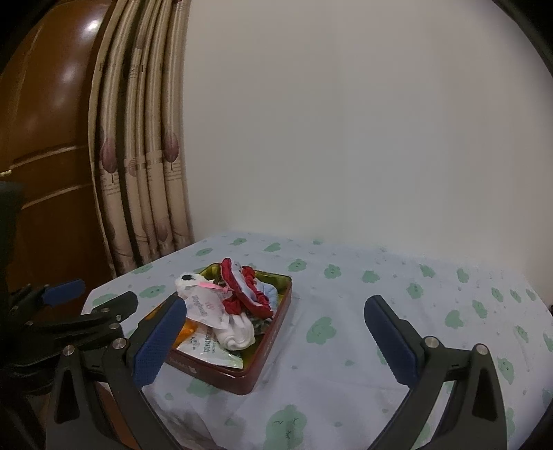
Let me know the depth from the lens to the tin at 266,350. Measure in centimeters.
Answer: around 25.6 centimeters
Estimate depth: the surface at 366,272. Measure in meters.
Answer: around 0.492 meters
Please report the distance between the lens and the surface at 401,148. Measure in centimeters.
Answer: around 47.6 centimeters
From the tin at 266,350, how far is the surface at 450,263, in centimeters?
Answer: around 59.5 centimeters
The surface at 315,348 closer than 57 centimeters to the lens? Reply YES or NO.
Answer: YES
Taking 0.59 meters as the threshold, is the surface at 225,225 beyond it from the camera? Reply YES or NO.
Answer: YES
